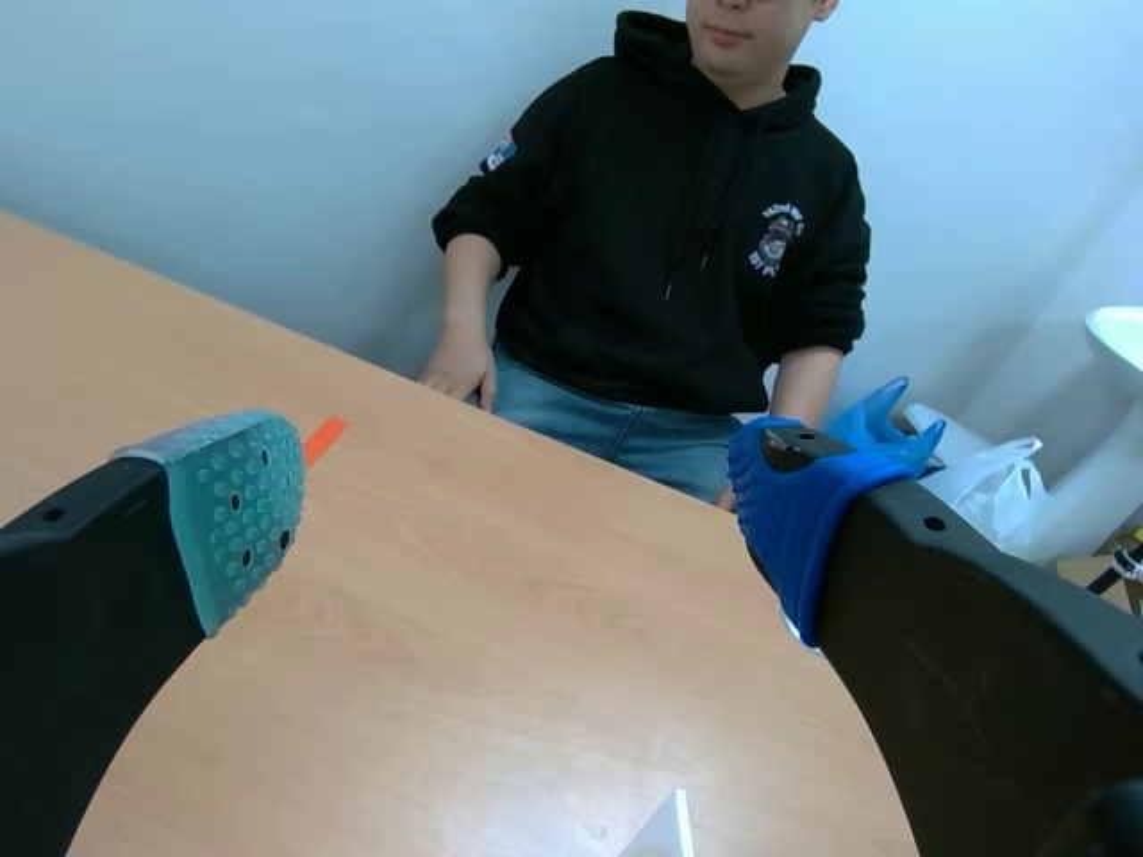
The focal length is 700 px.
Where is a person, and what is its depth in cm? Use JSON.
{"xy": [690, 215], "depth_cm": 87.0}
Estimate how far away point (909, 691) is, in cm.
8.5
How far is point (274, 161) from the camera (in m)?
0.985
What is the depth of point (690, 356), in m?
0.944
